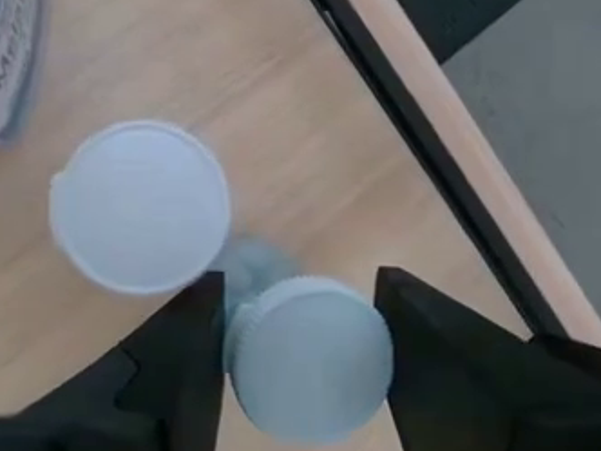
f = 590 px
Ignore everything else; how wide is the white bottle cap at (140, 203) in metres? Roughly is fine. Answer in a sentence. That'd be about 0.03 meters.
